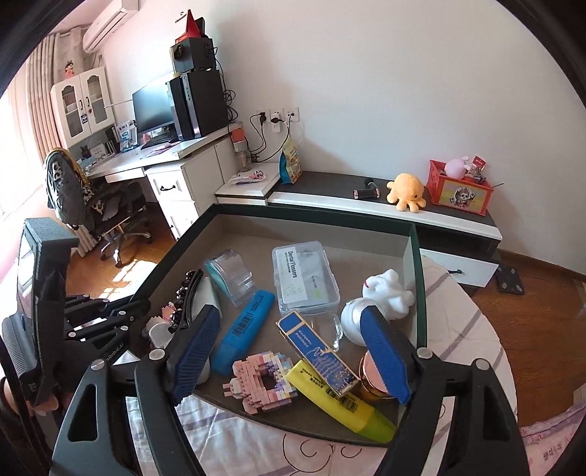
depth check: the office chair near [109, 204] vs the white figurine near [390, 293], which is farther The office chair
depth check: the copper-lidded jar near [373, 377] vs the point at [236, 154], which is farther The point at [236, 154]
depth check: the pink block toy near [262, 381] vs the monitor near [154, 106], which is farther The monitor
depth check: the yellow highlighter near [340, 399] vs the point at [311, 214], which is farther The point at [311, 214]
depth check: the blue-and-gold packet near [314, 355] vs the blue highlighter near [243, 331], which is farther The blue highlighter
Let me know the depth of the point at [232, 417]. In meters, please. About 0.158 meters
